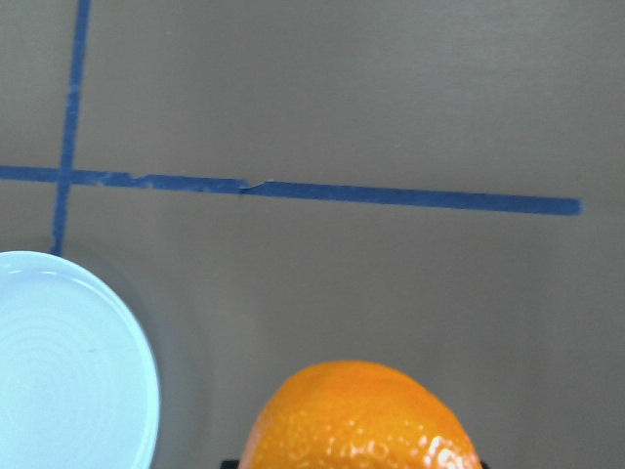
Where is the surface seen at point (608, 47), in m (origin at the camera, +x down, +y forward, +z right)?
(-0.110, 0.266, 0.175)

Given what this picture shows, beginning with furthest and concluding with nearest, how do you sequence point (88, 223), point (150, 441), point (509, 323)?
point (88, 223), point (150, 441), point (509, 323)

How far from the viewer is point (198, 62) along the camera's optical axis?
303mm

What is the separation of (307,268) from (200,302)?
0.072 metres

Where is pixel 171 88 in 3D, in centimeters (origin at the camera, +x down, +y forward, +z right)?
(-9.7, 30.4, -9.6)

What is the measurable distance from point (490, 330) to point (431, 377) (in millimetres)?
44

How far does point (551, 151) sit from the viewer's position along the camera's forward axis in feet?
0.871

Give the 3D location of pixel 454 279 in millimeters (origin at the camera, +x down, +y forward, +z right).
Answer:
(28, 268, 83)

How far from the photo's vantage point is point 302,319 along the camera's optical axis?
0.914ft

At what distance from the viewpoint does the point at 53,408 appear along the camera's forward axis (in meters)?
0.295

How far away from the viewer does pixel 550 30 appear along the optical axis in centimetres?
27.1

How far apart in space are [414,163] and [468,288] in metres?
0.082

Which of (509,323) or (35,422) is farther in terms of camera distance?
(35,422)

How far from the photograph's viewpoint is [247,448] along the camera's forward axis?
5.70 inches

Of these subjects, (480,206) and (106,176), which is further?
(106,176)

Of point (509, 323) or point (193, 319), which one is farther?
point (193, 319)

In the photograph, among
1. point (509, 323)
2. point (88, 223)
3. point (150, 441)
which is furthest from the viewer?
point (88, 223)

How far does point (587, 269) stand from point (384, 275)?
4.51 inches

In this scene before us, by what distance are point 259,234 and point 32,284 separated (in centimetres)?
15.3

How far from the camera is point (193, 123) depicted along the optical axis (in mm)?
299

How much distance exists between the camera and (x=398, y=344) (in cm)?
26.9

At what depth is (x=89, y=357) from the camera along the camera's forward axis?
293 millimetres

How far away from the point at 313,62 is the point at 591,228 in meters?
0.195
